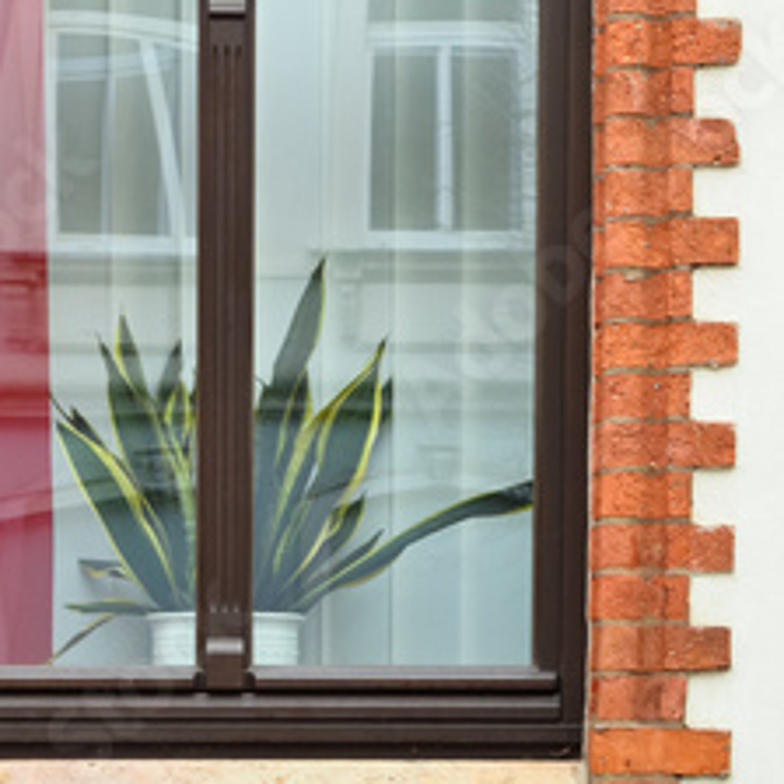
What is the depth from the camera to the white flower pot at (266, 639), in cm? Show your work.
Opposite edges: (150, 639), (299, 638)
True span across the view ≈ 30.1 cm
Span in the image = √((299 - 150)² + (639 - 638)²) = 149 px
Focal length ≈ 2490 px
Distance = focal length × true span / span in the image = 2490 × 30.1 / 149 = 503.0 cm
